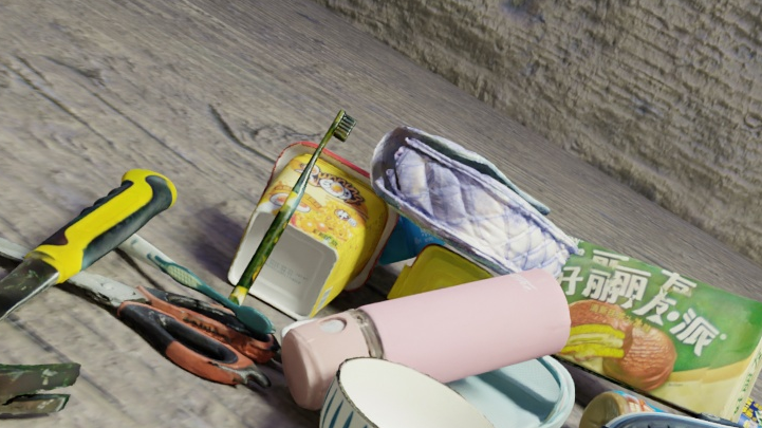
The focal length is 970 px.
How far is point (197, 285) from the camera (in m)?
0.69
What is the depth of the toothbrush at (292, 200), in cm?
72.8
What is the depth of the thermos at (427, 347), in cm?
68.3
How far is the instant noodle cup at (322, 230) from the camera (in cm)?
80.5
